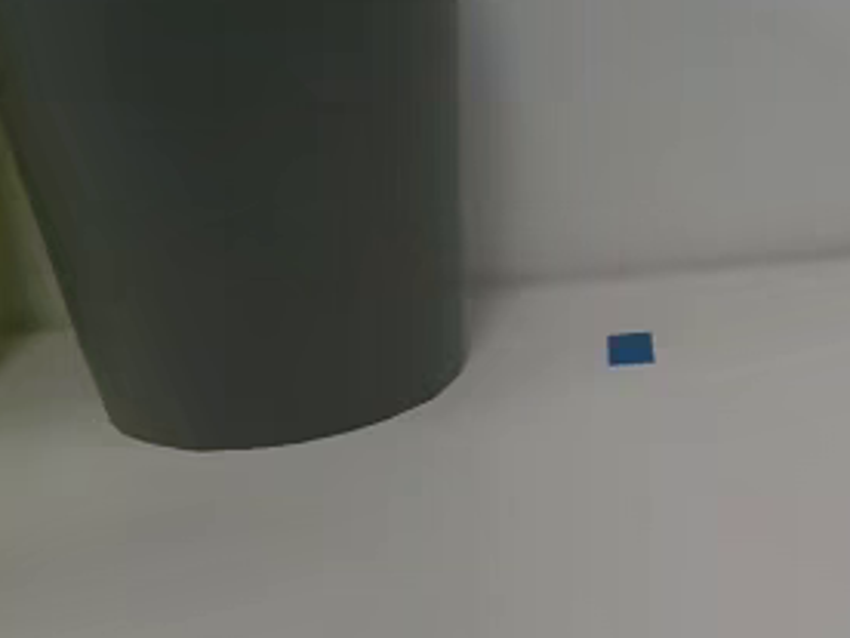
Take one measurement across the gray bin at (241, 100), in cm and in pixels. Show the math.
Physical size: about 16.5 cm
Opposite edges: (1, 117), (458, 75)
Size in the image = sqrt((458 - 1)^2 + (117 - 75)^2) = 459 px
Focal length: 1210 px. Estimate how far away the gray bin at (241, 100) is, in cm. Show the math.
Depth = focal length * physical size / size in the image = 1210 * 16.5 / 459 = 43.5 cm
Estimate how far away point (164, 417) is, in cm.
46.3
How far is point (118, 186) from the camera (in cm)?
41.4
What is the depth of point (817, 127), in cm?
57.6
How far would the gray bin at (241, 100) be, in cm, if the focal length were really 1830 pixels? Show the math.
Depth = focal length * physical size / size in the image = 1830 * 16.5 / 459 = 65.8 cm
